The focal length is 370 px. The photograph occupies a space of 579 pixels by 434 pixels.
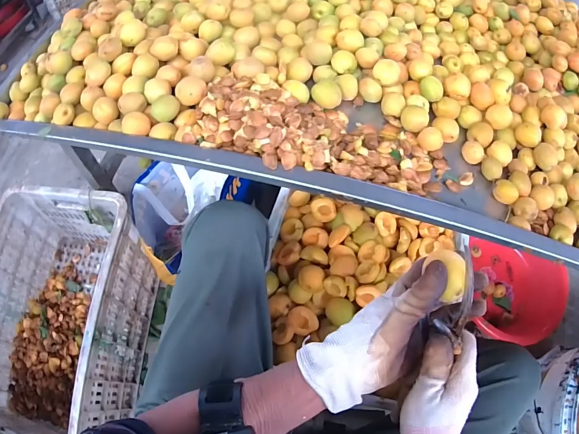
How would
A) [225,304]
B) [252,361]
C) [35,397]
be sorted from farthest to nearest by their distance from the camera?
1. [35,397]
2. [252,361]
3. [225,304]

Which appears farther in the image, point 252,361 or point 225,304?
point 252,361

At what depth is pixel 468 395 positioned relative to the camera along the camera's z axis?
24.6 centimetres

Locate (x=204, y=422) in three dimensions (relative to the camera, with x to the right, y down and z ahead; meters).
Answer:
(-0.069, 0.162, 0.251)

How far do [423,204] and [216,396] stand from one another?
0.330m

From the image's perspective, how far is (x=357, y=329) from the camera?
272 millimetres

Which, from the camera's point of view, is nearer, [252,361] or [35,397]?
[252,361]

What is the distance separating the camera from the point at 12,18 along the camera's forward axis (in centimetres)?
137.3

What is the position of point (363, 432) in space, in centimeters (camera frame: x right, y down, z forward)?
(10.6, 31.0, 45.2)

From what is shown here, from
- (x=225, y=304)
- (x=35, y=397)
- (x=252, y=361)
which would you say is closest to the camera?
(x=225, y=304)

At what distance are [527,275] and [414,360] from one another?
780 millimetres

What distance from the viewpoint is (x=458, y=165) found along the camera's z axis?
1.797 feet

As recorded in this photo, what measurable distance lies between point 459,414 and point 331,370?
0.116 meters

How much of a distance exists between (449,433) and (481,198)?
390 millimetres

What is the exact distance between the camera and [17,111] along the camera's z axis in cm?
54.8

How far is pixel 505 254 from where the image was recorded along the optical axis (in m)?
0.890

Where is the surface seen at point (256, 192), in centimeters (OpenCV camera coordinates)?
(-7.7, -5.8, 85.0)

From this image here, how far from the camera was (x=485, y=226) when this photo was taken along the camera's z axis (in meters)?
0.432

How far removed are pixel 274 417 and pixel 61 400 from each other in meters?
0.710

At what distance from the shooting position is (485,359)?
0.395 meters

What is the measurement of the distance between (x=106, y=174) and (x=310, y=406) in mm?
808

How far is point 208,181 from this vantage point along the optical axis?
0.873m

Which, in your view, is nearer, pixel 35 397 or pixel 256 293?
pixel 256 293
